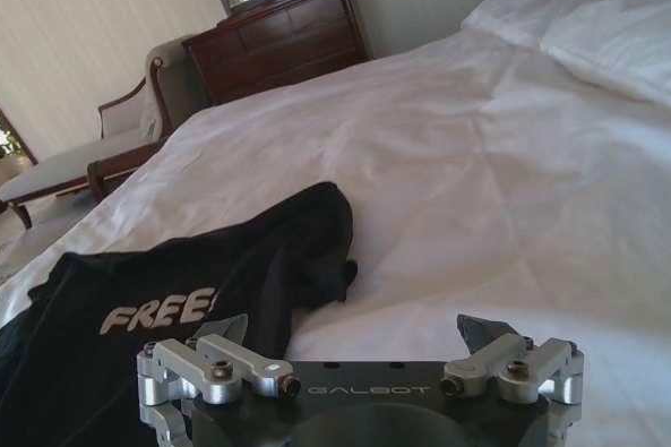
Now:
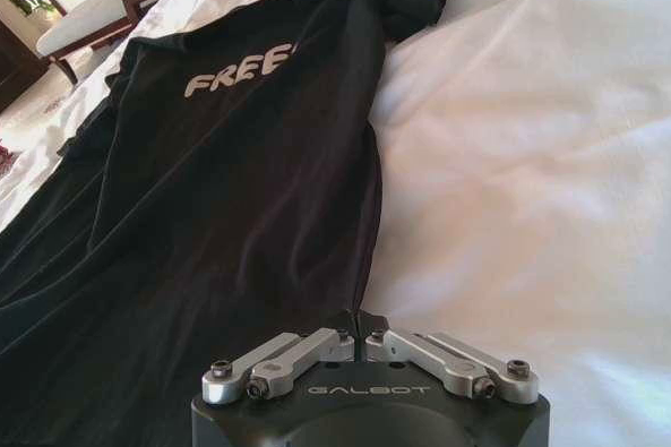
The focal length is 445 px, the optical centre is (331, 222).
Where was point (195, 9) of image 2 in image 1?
[139, 219]
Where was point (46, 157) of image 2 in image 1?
out of view
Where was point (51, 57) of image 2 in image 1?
[10, 202]
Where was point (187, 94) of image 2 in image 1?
[103, 331]
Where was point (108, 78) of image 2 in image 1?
[31, 290]
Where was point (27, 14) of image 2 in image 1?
[0, 157]
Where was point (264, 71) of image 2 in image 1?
[182, 319]
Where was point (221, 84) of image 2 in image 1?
[139, 324]
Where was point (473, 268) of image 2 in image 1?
out of view
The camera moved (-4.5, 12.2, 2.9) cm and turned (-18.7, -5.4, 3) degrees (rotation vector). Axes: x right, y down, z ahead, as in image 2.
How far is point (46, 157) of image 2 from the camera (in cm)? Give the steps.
Same point in image 1: out of view, so can't triangulate
Depth ~ 67.0 cm
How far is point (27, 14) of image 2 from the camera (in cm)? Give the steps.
Same point in image 1: (0, 157)
Lens distortion: small
Corrected for the turn = (0, 157) rotated by (18.7, 5.4, -3) degrees = (26, 23)
Disparity in y = 23 - 14 = 9 px, too small to triangulate
Depth ~ 442.6 cm
